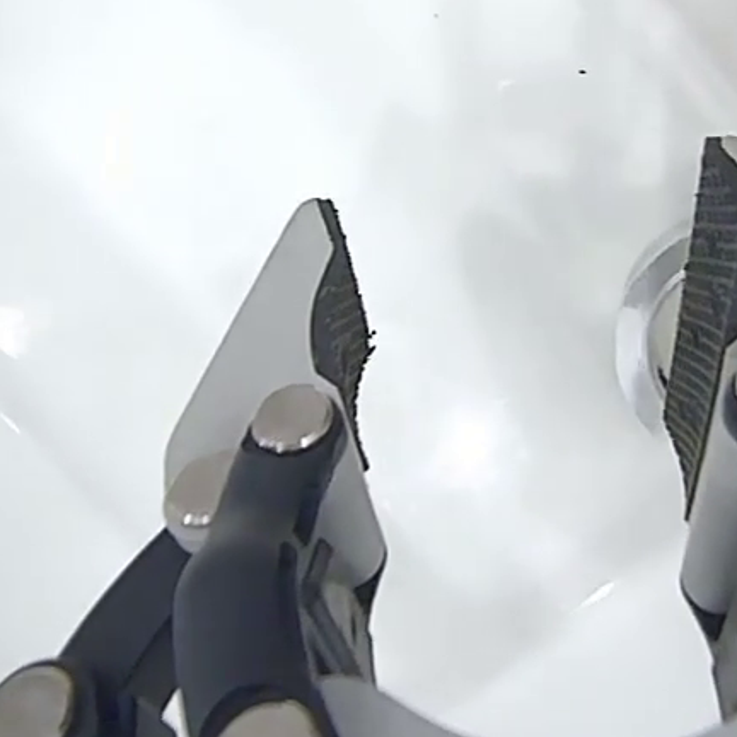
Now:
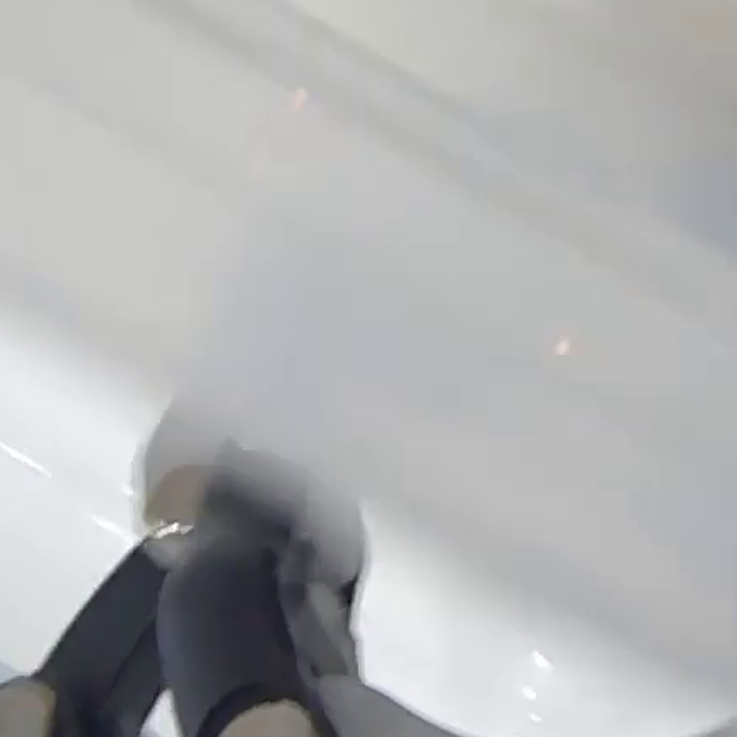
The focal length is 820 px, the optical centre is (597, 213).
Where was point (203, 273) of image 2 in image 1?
[343, 175]
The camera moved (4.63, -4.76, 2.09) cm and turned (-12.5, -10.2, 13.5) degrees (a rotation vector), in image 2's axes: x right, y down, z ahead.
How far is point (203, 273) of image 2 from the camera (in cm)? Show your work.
In image 1: (343, 175)
Lens distortion: small
With the camera's turn undone = (343, 175) rotated by (12.5, 10.2, -13.5) degrees = (468, 41)
Disparity in x = 468 - 203 = 265 px
Pixels from centre = 468 - 597 = -129 px
Depth = (focal length · move right - pixels from centre · move ahead) / disparity = (820 · 4.63 - (-129) · 2.09) / 265 = (3796.6 - (-269.61)) / 265 = 4066.21 / 265 = 15.3 cm
